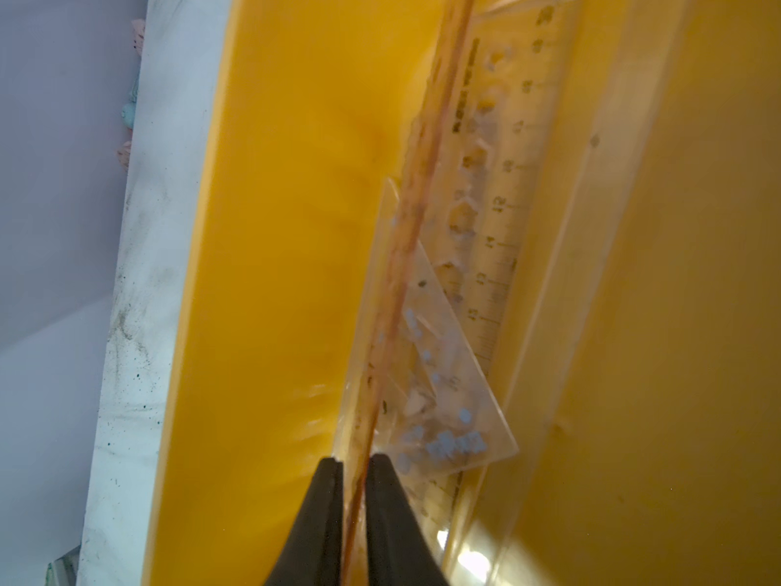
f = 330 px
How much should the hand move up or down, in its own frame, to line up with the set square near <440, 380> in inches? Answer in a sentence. Nudge it 0.8 inches up.
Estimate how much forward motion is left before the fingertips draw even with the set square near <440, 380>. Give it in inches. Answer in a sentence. It's 0.6 inches.
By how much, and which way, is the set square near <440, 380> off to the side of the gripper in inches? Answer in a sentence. It comes to 1.0 inches right.
